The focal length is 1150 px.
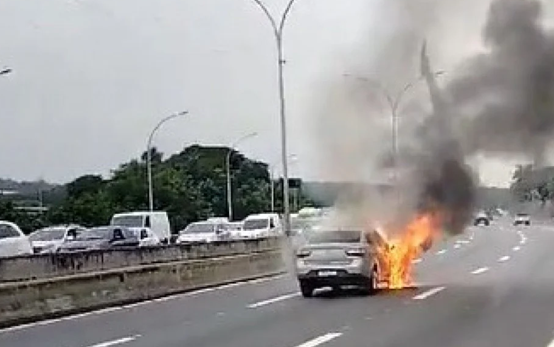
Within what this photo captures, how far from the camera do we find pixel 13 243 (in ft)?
99.9

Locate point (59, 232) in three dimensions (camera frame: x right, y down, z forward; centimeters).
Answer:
(-841, 229, 4430)

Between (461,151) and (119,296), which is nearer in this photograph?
(119,296)

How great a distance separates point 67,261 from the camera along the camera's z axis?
2831 cm

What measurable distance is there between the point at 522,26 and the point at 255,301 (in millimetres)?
9603

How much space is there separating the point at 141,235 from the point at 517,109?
1971cm

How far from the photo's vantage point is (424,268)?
1431 inches

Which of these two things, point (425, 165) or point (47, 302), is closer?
point (47, 302)

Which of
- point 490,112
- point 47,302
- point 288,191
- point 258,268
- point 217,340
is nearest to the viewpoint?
point 217,340

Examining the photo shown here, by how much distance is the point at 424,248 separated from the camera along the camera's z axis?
30.7 m

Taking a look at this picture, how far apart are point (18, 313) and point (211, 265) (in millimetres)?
10851

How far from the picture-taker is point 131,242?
1684 inches

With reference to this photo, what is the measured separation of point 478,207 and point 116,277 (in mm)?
11214

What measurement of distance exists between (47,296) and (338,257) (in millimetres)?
6530

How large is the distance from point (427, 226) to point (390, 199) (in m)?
1.20

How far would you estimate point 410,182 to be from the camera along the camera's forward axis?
3001 cm

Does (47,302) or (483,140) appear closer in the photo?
(47,302)

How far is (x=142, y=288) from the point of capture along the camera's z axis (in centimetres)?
2660

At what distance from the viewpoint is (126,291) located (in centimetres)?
2576

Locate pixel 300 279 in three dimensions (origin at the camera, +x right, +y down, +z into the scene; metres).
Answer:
(0.51, 2.35, 25.49)

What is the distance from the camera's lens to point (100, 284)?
24540mm

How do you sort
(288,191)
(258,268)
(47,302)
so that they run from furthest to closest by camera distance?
(288,191)
(258,268)
(47,302)

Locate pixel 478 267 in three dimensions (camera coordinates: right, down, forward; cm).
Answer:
(632, 295, 3594)
